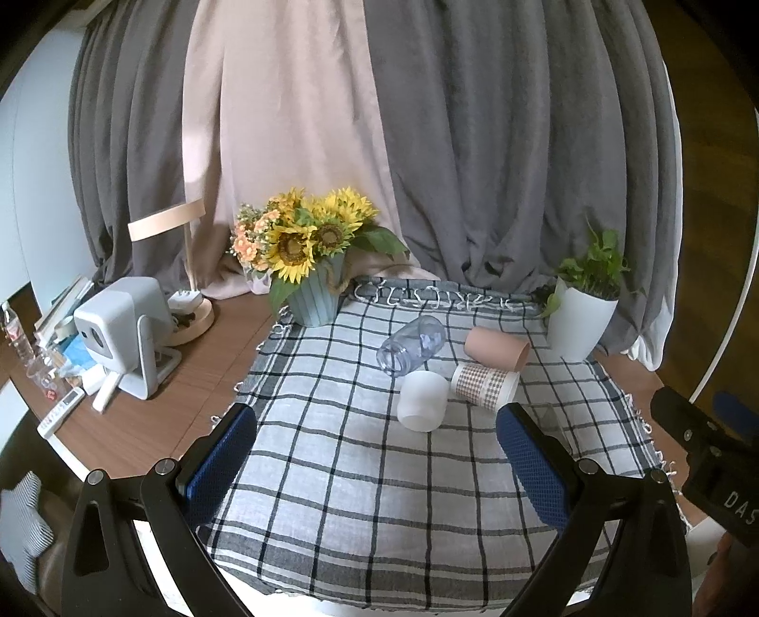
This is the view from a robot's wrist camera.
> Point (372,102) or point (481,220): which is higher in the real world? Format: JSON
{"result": "point (372,102)"}
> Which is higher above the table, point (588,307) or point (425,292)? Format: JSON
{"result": "point (588,307)"}
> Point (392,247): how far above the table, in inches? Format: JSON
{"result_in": 5.8}
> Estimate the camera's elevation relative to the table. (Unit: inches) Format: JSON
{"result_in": 13.0}
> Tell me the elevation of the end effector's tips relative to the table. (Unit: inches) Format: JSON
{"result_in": 9.0}
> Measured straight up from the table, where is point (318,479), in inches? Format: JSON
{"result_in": 0.0}
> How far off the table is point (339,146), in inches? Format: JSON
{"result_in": 13.9}
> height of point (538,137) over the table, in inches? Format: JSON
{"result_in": 15.9}
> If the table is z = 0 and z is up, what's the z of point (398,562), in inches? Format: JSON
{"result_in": 0.0}
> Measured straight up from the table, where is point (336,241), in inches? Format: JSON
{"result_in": 7.8}
